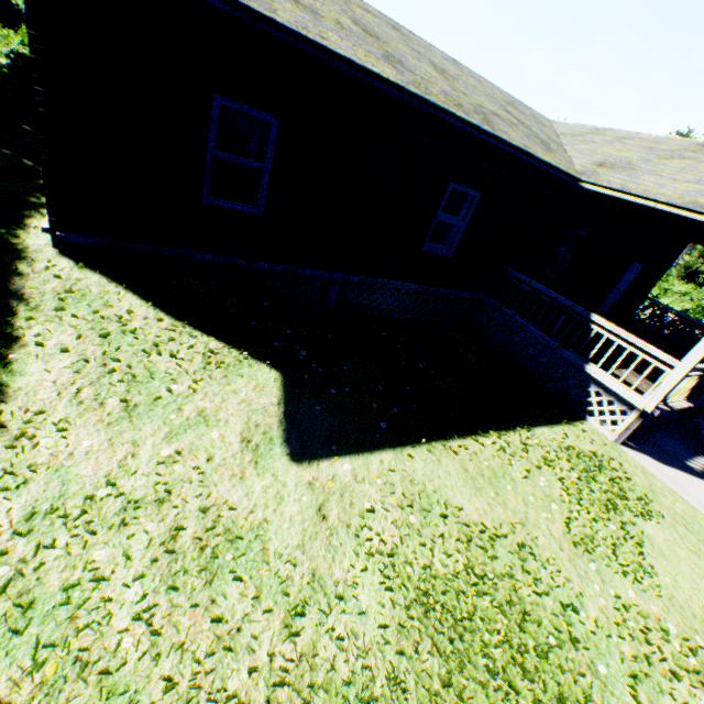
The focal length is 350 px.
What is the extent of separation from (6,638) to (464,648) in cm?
365

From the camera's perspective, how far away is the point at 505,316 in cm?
1000

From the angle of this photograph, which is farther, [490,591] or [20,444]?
[490,591]

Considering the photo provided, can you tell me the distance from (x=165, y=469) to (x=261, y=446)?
3.55ft

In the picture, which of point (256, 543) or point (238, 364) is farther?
point (238, 364)

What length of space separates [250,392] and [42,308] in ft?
9.79

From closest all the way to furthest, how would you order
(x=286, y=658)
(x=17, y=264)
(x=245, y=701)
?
(x=245, y=701), (x=286, y=658), (x=17, y=264)

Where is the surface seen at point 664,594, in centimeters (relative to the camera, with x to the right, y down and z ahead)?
(412, 319, 464)

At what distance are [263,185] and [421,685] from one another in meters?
7.04

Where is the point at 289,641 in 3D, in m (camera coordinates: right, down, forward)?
(-0.52, 2.43, 2.96)

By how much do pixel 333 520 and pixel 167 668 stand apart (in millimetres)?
1850

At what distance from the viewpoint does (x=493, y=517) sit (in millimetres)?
4809

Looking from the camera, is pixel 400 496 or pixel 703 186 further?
pixel 703 186

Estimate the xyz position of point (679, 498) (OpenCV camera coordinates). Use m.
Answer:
(6.18, 2.77, 6.65)

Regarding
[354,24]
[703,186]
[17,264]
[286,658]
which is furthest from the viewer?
[703,186]

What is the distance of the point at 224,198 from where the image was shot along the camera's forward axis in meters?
10.7

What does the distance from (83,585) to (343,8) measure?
10.0 meters

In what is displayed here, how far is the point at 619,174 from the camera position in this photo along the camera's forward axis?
7949mm

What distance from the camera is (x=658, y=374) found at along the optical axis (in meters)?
9.63

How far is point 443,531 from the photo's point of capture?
4.26 metres

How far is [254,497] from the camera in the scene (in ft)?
12.7

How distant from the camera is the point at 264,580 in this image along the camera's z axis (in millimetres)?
3277

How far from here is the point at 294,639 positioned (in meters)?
2.94
